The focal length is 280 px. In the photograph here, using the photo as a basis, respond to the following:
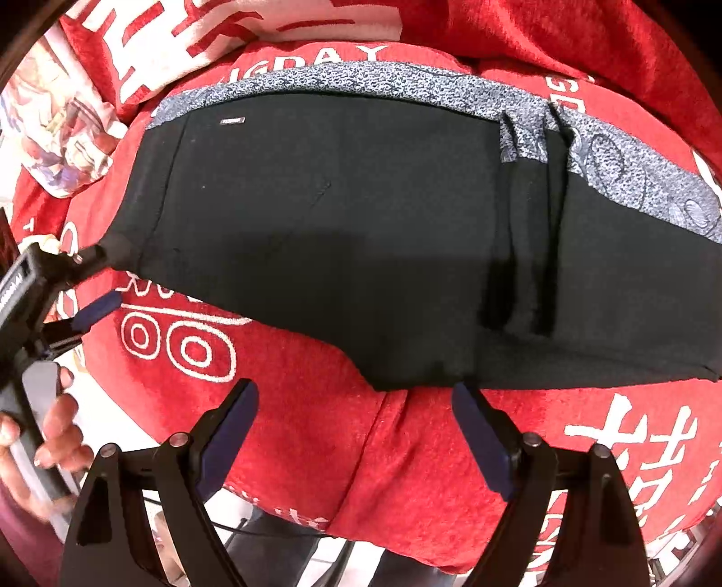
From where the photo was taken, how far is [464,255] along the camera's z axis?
0.468ft

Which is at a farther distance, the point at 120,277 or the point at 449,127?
the point at 120,277

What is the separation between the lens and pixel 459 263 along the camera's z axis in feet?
0.472

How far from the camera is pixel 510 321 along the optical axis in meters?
0.136

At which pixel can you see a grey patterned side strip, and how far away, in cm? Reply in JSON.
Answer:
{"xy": [361, 81], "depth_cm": 13.8}

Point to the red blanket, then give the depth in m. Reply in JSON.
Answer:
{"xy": [316, 452], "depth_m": 0.183}

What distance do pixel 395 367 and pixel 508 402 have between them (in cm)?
7.7

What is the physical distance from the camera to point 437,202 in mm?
145

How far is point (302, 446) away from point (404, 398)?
3.29 inches

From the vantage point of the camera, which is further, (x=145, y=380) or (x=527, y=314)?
(x=145, y=380)

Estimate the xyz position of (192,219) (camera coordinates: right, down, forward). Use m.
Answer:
(-0.121, -0.066, 0.175)

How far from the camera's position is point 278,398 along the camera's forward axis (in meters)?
0.182

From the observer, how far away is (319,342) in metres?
0.175

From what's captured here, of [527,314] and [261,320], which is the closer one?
[527,314]

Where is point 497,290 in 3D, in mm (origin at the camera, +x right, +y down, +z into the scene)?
(78, -10, 138)

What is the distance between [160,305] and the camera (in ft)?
0.651

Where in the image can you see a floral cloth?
(59, 136)

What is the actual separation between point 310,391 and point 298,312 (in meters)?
0.053

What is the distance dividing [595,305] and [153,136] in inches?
15.16

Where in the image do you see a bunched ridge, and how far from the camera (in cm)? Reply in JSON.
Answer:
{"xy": [528, 235], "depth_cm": 12.9}

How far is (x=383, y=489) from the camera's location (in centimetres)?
17.6
